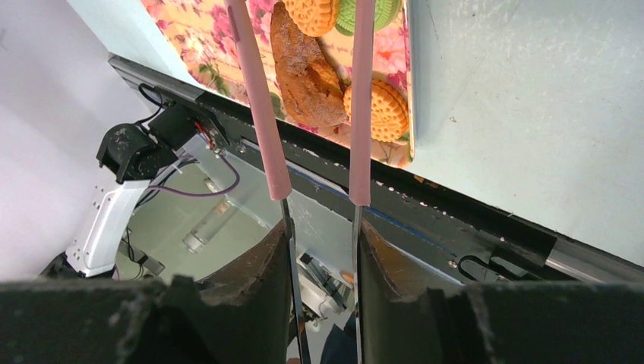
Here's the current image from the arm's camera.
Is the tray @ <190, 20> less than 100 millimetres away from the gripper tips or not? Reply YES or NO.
NO.
